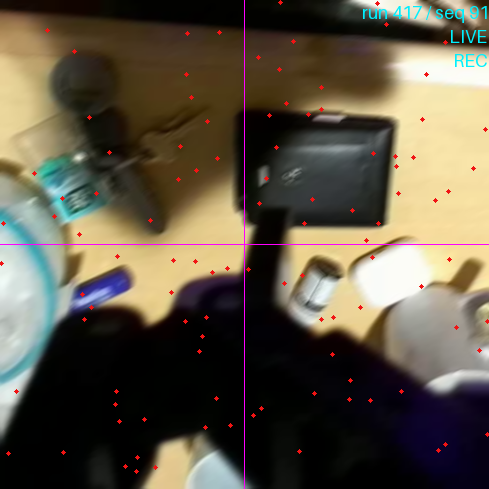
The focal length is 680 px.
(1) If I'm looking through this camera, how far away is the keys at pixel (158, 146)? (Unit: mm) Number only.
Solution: 509
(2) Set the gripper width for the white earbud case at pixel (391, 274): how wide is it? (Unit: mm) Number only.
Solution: 60
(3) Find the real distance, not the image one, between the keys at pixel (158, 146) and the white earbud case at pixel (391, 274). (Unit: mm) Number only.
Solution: 205
